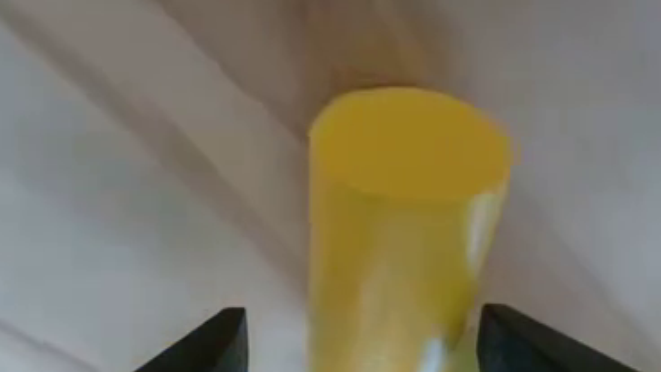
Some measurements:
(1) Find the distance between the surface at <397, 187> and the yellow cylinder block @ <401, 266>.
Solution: ~0.5in
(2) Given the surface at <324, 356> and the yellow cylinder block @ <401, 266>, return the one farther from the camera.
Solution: The surface at <324, 356> is the farther one.
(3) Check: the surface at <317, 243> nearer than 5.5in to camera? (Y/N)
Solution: Y
